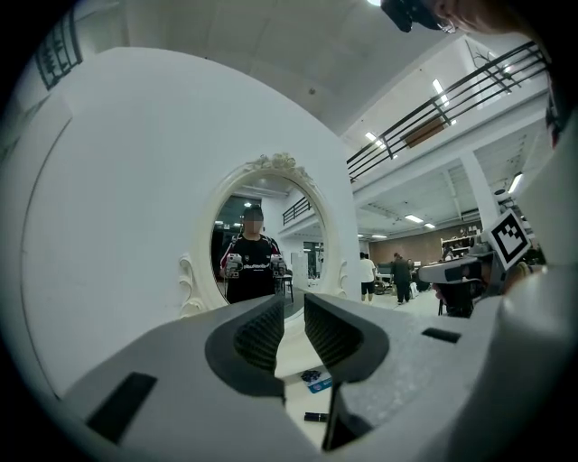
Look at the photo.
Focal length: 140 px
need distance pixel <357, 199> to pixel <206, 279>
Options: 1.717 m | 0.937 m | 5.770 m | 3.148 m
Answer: 3.148 m
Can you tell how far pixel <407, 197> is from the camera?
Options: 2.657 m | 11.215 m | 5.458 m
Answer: 2.657 m
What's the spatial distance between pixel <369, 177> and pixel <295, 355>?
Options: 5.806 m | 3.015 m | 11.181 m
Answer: 3.015 m
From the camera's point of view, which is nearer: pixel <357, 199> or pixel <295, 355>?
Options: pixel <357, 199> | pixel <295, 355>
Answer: pixel <295, 355>
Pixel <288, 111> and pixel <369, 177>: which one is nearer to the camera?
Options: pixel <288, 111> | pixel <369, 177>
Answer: pixel <288, 111>
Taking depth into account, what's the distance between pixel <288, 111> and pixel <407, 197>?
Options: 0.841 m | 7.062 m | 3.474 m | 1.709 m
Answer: 3.474 m
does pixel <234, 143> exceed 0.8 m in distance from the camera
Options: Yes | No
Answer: No
